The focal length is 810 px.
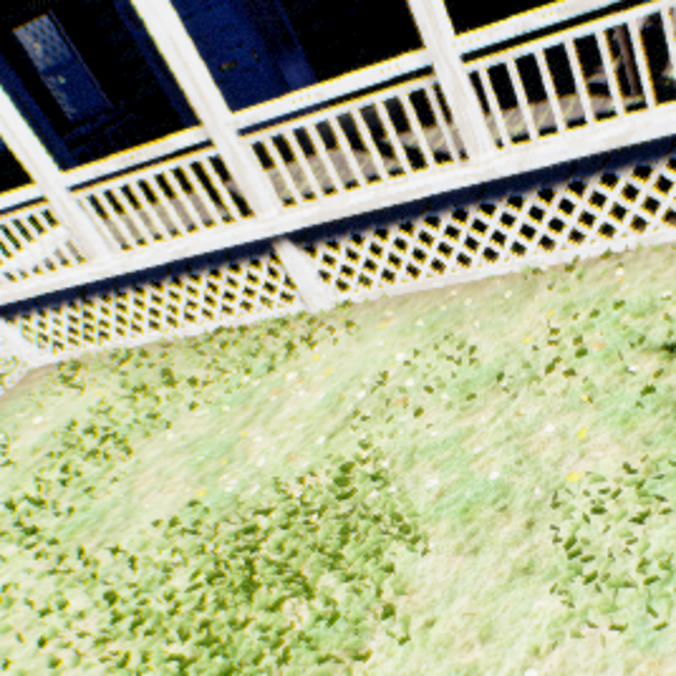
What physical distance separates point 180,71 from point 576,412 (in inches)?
200

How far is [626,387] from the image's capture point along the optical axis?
18.3 feet

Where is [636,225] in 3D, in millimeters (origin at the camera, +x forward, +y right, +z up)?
(7711, 2891, 1090)

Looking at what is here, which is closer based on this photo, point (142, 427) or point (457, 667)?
point (457, 667)

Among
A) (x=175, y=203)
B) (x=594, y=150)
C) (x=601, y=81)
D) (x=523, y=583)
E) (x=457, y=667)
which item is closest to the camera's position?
(x=457, y=667)

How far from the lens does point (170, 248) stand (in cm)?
993

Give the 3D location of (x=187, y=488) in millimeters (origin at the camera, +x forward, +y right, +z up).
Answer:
(7375, -1261, -1345)

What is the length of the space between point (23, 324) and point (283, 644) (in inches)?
340

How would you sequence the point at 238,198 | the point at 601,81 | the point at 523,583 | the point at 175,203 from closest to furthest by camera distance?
the point at 523,583 < the point at 601,81 < the point at 238,198 < the point at 175,203

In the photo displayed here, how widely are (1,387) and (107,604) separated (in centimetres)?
671

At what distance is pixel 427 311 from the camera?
8.22m

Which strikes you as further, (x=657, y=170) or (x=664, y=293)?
(x=657, y=170)

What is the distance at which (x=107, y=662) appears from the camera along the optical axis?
5.74 meters

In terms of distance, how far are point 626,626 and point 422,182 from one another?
16.6ft

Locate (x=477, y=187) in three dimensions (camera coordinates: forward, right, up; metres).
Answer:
(7.81, 1.35, 1.36)

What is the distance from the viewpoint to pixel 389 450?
20.9ft

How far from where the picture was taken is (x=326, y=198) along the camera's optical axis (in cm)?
871

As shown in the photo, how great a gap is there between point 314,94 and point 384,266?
1.73 m

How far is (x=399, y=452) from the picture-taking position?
626cm

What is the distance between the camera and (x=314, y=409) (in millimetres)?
7538

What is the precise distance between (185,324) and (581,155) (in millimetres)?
5557

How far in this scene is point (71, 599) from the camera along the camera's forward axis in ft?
21.9
